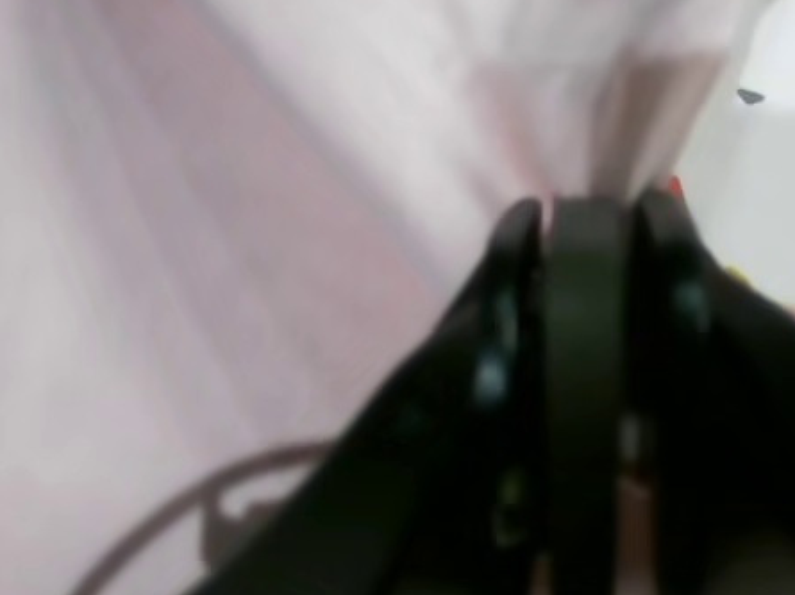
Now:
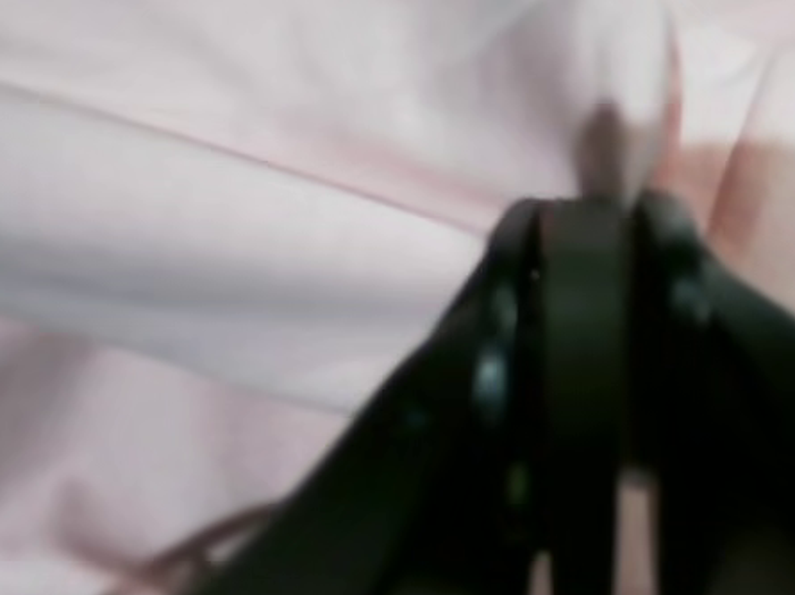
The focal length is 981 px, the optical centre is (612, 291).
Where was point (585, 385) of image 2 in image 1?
on the gripper
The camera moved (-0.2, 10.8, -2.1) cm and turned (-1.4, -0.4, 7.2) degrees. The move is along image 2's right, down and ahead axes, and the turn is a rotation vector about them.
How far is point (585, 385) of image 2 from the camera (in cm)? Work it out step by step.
In image 1: it moves with the camera, so can't triangulate
Depth by eye: about 9.1 cm
